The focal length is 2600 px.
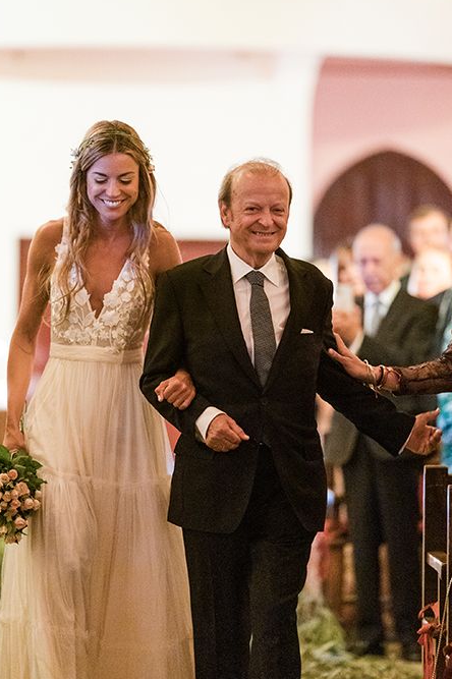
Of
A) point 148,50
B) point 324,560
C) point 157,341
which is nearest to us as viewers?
point 157,341

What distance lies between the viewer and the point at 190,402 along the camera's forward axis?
7766 millimetres

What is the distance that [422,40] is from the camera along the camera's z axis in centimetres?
2101

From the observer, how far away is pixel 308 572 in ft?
50.4

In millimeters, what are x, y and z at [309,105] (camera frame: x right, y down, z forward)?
(706, -1968, 21822)

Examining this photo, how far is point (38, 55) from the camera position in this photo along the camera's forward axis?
21.4 metres

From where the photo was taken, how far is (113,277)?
8.86 metres

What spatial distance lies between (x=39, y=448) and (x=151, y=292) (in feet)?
2.13

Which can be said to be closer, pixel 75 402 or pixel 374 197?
pixel 75 402

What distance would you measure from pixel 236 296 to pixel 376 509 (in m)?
5.17

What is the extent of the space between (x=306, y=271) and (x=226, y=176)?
46 cm

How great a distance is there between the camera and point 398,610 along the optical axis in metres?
12.7

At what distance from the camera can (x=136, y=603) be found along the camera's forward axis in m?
8.88

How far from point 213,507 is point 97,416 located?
1.12 metres

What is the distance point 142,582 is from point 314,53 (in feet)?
41.8

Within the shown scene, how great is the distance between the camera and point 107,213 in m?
8.58

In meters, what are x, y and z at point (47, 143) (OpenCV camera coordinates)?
(-1.48, -1.63, 21.54)

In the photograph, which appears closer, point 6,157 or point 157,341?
point 157,341

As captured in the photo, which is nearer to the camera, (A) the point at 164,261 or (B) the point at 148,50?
(A) the point at 164,261

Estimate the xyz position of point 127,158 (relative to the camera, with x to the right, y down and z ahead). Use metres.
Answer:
(-0.32, -0.60, 8.54)

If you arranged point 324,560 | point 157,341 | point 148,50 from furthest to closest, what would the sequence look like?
point 148,50 > point 324,560 > point 157,341

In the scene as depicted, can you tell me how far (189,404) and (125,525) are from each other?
1207 mm

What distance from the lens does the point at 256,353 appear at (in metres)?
7.84
